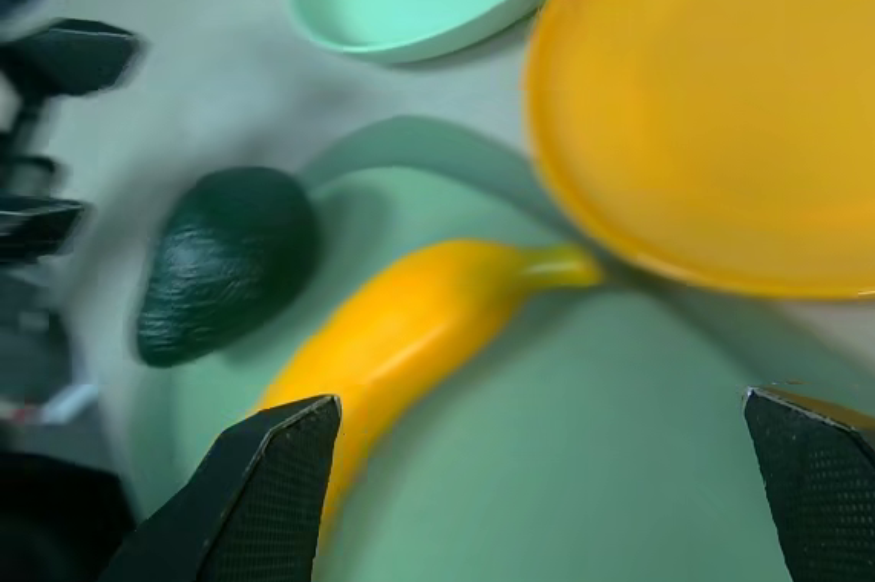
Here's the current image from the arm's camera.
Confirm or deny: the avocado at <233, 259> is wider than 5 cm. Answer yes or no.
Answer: Yes.
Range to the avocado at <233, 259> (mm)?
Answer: 217 mm.
